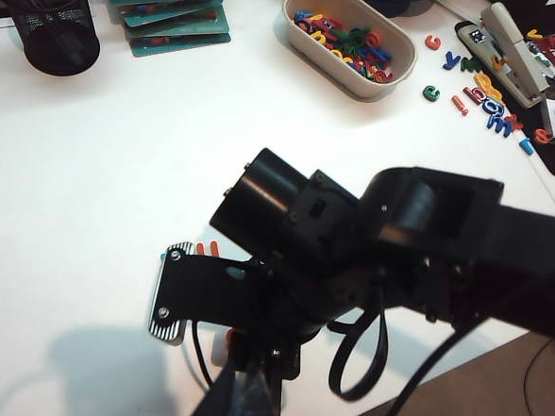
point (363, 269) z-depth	20.7 centimeters
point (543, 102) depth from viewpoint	63.4 centimeters
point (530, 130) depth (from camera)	61.8 centimeters
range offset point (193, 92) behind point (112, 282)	10.7 centimeters
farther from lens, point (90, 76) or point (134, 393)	point (90, 76)
